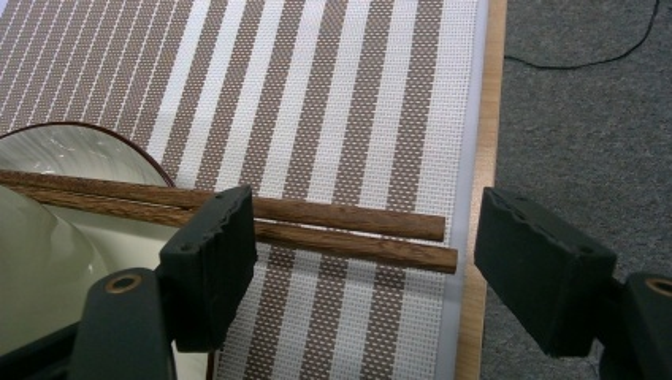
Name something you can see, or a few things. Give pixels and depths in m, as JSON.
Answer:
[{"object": "saucer", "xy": [78, 159], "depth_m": 0.154}, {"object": "coarse brown-and-white mat", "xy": [357, 95], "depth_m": 0.157}]

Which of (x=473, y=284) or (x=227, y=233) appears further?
(x=473, y=284)

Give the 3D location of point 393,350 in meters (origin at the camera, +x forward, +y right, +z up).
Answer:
(0.128, 0.022, -0.060)

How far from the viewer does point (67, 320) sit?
0.352 ft

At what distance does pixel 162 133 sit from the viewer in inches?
6.93

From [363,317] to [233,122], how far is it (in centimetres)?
10.8

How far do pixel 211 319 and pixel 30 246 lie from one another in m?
0.068

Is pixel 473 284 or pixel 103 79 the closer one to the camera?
pixel 473 284

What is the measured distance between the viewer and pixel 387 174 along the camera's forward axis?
0.475ft

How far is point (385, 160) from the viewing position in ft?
0.480

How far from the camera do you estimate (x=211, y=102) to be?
174 mm

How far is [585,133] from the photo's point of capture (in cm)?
74.3

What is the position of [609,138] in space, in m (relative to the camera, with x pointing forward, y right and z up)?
(0.729, 0.588, 0.110)

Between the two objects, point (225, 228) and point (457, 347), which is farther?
point (457, 347)

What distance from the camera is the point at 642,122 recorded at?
0.723 m

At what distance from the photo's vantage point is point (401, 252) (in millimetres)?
103

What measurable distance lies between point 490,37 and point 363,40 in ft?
0.192

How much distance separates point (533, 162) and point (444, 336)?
0.755 metres
